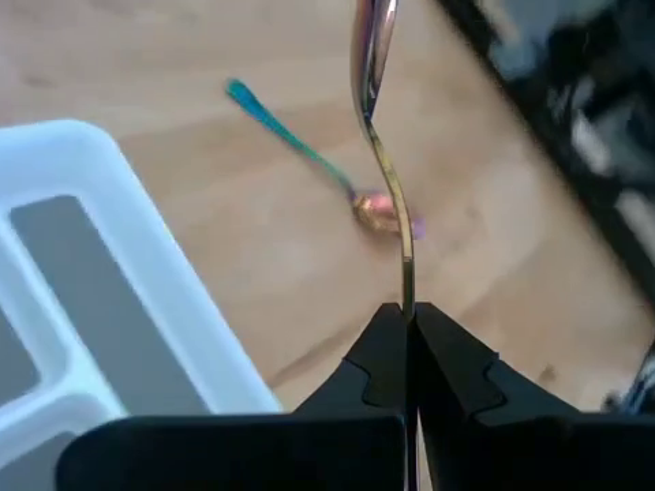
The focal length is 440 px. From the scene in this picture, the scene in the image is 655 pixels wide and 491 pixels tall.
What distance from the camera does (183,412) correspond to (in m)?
0.252

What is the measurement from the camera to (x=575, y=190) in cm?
58.7

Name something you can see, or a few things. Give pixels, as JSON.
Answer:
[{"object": "rainbow spoon", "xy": [388, 162]}]

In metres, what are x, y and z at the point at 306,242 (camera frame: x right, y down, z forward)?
(-0.015, -0.003, 0.342)

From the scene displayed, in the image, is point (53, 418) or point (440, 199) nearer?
point (53, 418)

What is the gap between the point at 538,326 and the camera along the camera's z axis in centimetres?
43.6

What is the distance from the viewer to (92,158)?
252 mm

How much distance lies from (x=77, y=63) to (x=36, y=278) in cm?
15.7

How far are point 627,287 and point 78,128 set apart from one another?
63.2 centimetres

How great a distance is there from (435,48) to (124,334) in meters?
0.501

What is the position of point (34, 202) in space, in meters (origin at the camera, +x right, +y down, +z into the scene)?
(-0.162, -0.024, 0.259)

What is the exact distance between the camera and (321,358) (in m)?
0.308

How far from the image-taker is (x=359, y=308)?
0.340 meters

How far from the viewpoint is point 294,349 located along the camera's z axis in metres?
0.301

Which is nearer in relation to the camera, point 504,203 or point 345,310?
point 345,310

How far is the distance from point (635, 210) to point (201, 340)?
0.656 meters

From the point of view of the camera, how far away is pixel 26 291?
9.42 inches

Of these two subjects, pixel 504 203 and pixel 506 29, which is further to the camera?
pixel 506 29
